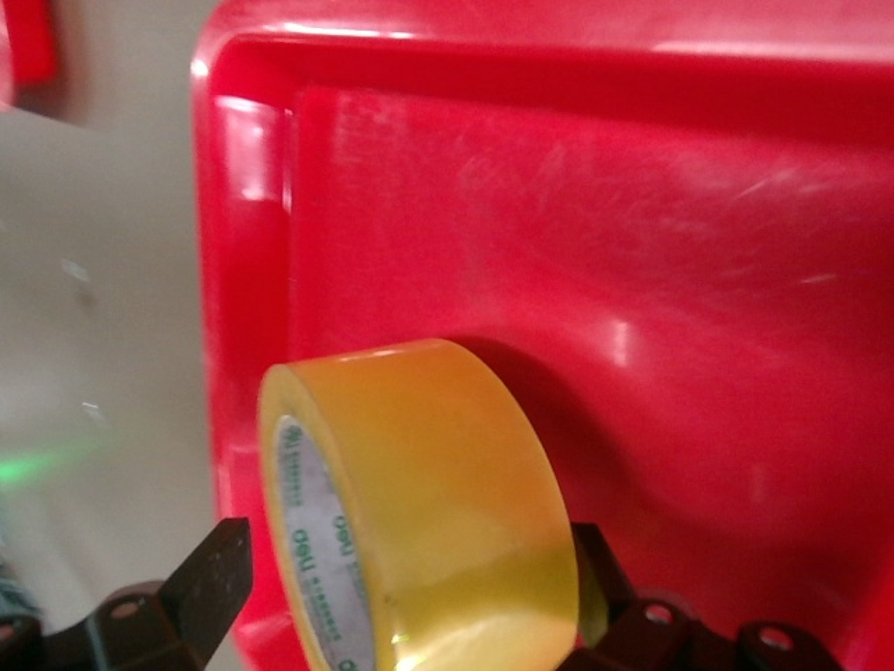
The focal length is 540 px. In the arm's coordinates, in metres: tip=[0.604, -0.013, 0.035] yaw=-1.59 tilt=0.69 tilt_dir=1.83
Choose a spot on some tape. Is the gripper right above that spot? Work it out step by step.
Tape: at (421, 527)
Going straight down, the gripper lands at: (484, 482)
Error right in the picture ≈ 0.030 m, after correcting for the viewing angle (in raw pixels, the point is left of the landing spot)
Error up in the picture ≈ 0.034 m, after correcting for the viewing angle (in raw pixels, the point is below the landing spot)
Picture right, in the arm's axes = (cos(yaw), sin(yaw)) = (cos(-1.59), sin(-1.59)) = (-0.019, -1.000)
Picture up, in the arm's axes = (-sin(yaw), cos(yaw)) = (1.000, -0.019)
Move = error right × picture right + error up × picture up = 0.030 × (-0.019, -1.000) + 0.034 × (1.000, -0.019) = (0.033, -0.031) m
Goal = tip + move = (0.604, -0.013) + (0.033, -0.031) = (0.637, -0.044) m
Length of the move = √(0.033² + (-0.031)²) = 0.045 m
Lined up (within 0.02 m)? 0.045 ≥ 0.02, so no
